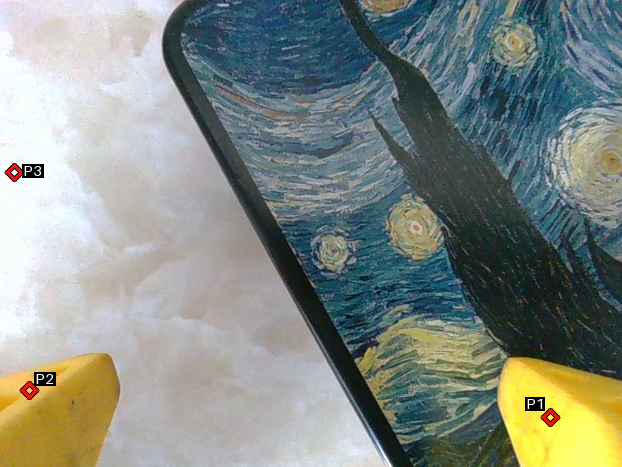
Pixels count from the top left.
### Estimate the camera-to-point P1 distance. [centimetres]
7.6cm

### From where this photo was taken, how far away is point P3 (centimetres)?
17.6cm

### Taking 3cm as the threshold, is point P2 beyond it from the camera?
Yes

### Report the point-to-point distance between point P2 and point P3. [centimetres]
14.5cm

